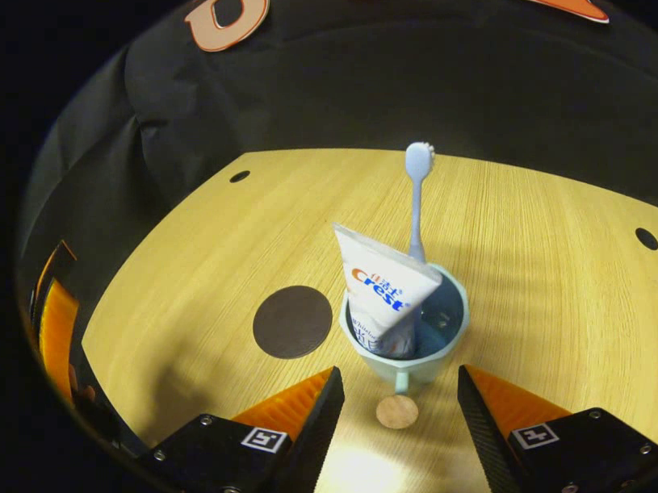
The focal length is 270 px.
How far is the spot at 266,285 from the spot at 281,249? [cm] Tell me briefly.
About 6.2 centimetres, straight-line.
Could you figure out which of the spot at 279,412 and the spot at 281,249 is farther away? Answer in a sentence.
The farther one is the spot at 281,249.
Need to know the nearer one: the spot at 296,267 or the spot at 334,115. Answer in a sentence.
The spot at 296,267 is closer.
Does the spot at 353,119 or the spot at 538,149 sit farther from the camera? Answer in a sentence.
I think the spot at 353,119.
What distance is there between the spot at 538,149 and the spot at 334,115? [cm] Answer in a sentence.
I'd say 42.6 centimetres.
